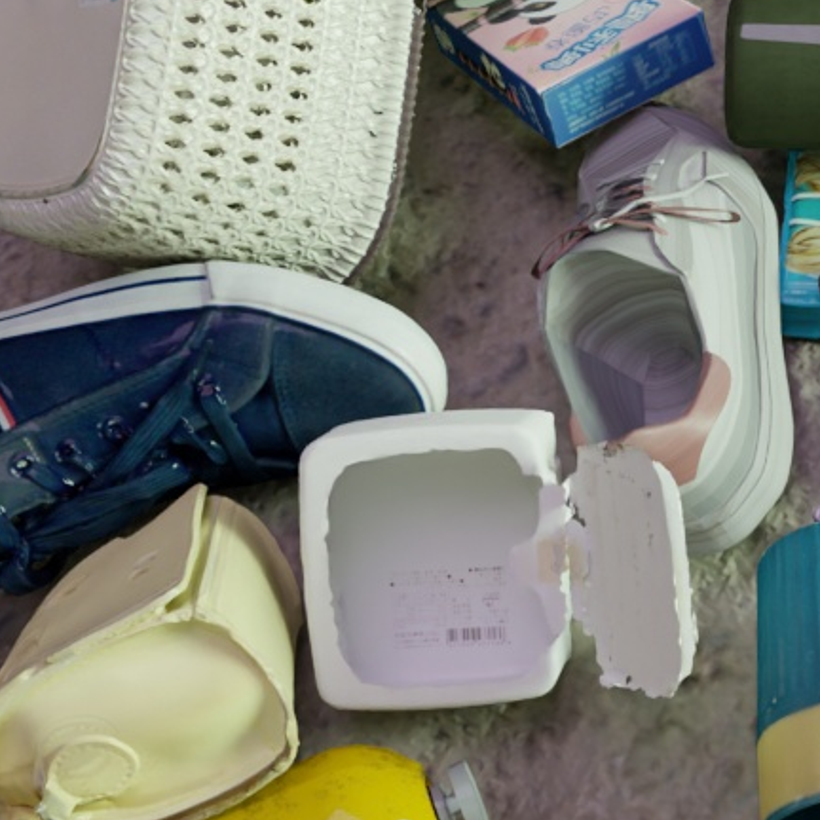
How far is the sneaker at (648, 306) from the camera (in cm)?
72.8
